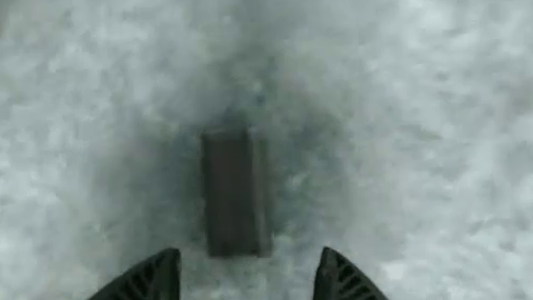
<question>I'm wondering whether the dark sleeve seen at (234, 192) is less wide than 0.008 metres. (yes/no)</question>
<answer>no</answer>
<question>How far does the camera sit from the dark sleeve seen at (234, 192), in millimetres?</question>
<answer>127 millimetres</answer>
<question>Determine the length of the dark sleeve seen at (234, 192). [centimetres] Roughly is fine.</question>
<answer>3 centimetres</answer>
